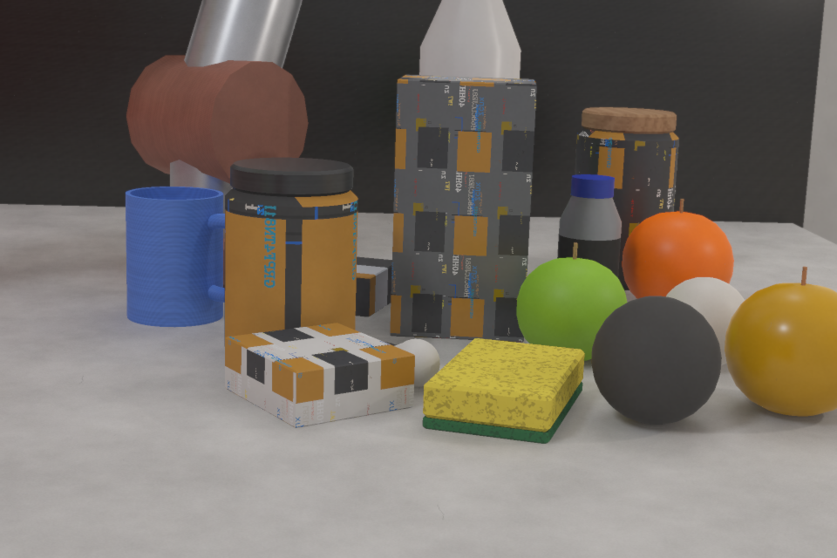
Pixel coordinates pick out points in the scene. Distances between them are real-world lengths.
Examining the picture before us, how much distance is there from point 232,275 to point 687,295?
27.6cm

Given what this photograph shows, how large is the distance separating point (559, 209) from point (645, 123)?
38.9 centimetres

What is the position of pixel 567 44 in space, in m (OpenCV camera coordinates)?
(0.155, -0.245, 1.345)

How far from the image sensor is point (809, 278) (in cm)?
109.7

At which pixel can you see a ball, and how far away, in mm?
[656,360], 653 mm

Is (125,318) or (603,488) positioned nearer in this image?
(603,488)

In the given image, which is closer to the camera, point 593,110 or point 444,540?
point 444,540

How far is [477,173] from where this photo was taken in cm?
83.0

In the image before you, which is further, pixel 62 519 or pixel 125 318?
pixel 125 318

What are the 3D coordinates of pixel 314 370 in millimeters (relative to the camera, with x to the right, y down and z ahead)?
(-54, 47, 662)

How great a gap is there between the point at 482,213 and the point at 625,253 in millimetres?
156

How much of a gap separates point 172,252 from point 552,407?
31.6 centimetres

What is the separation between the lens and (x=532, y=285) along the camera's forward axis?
792 mm

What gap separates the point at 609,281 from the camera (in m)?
0.787

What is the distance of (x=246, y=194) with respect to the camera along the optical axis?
756 millimetres

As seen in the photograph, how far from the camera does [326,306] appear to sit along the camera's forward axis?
2.507ft

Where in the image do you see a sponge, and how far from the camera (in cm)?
(505, 391), 65.3 cm

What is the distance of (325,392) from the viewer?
668mm

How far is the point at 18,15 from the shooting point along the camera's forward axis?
1.310m
